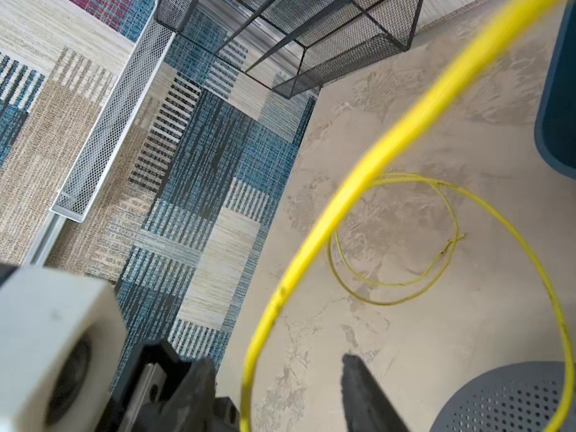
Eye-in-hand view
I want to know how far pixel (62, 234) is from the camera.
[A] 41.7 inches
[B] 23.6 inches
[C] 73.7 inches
B
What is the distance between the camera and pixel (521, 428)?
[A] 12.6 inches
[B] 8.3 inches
B
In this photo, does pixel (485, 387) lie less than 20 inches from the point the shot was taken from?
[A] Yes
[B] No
A
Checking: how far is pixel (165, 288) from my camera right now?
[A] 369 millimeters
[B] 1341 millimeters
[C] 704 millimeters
C
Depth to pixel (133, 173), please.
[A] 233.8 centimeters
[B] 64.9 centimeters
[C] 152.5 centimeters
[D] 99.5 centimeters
B
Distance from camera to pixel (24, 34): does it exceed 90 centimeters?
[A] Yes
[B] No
B
